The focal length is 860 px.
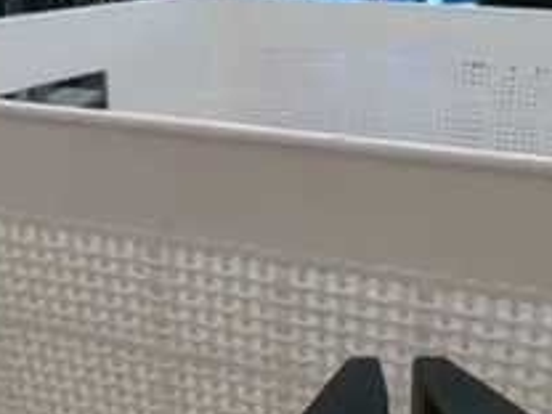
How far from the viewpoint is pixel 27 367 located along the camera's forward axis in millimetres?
194

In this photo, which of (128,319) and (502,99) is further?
(502,99)

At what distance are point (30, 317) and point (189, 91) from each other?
254 millimetres

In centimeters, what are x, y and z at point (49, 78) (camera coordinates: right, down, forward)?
(-8.6, -4.9, 33.2)

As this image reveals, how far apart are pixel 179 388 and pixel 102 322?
21 millimetres

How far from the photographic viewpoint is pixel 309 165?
5.91 inches

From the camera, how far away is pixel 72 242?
0.176 meters

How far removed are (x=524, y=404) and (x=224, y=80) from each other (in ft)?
1.052

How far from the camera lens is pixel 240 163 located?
15.5 centimetres

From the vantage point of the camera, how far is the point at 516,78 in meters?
0.405

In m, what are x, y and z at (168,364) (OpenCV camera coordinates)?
(-0.022, 0.033, 0.178)

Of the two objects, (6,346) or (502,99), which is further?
(502,99)

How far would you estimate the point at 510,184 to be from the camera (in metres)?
0.137

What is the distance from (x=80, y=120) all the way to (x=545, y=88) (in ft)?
0.952

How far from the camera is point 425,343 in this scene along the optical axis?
15.3 centimetres

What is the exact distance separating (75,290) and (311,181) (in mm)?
60

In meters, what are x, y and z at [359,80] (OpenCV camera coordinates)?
(0.042, -0.063, 0.430)

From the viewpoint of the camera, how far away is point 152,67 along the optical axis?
1.315 feet

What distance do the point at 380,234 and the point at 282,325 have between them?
0.093 feet

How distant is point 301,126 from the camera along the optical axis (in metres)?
0.445
